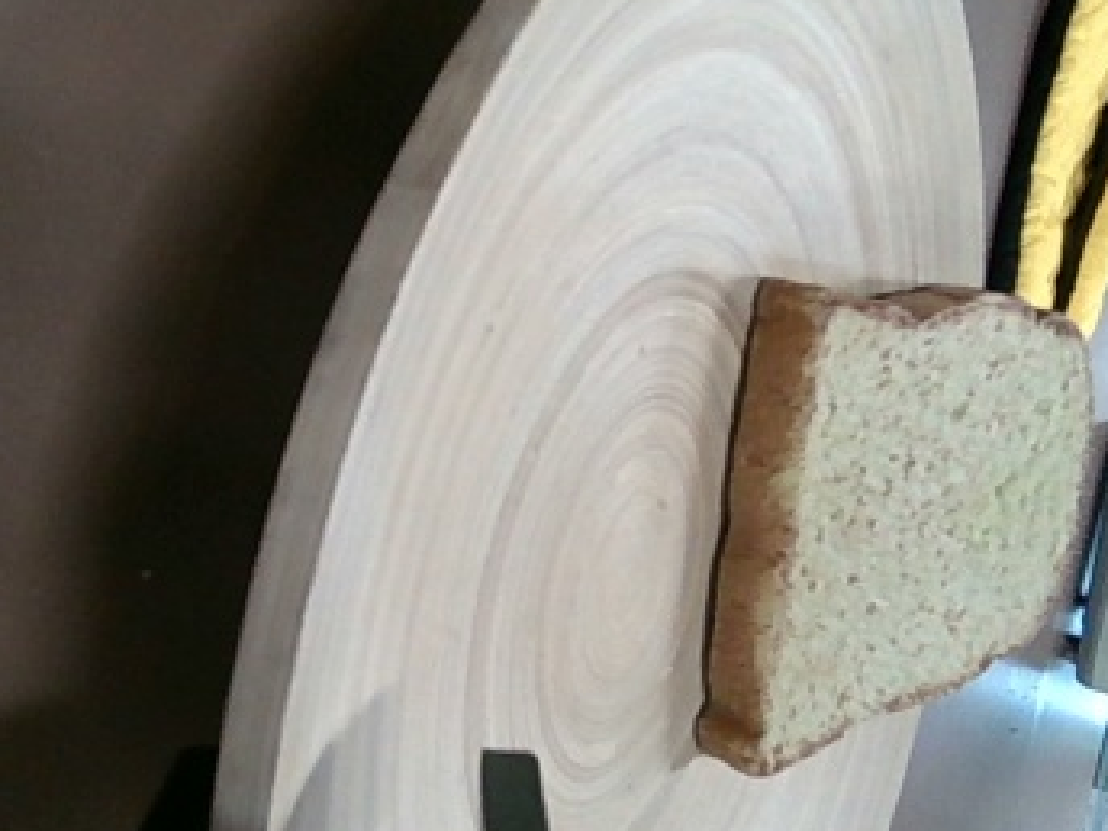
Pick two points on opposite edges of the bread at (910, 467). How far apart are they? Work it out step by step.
True size: about 11.1 cm
Endpoints: (878, 716), (933, 291)
Apparent size = sqrt((933 - 878)^2 + (716 - 291)^2) = 429 px
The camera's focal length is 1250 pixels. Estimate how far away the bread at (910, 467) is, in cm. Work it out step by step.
Distance from the camera = focal length * true size / apparent size = 1250 * 11.1 / 429 = 32.3 cm
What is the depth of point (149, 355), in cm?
16.7
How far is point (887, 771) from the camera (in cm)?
37.5
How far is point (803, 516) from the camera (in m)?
0.292
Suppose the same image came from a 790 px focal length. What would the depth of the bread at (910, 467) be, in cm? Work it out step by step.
Distance from the camera = focal length * true size / apparent size = 790 * 11.1 / 429 = 20.4 cm
